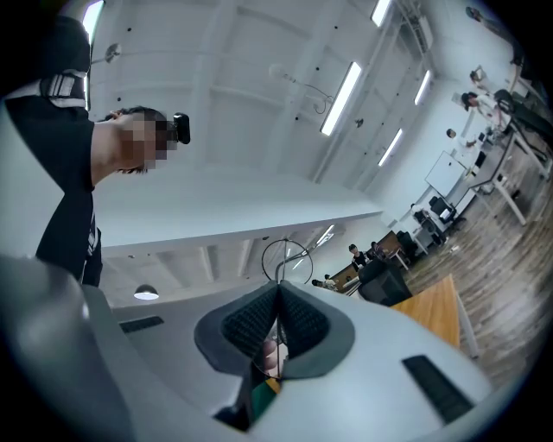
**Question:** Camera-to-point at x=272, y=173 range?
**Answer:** 2.68 m

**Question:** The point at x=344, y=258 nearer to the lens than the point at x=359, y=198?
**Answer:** no

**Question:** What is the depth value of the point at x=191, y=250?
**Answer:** 3.11 m

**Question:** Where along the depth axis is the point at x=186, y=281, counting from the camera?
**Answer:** 3.97 m

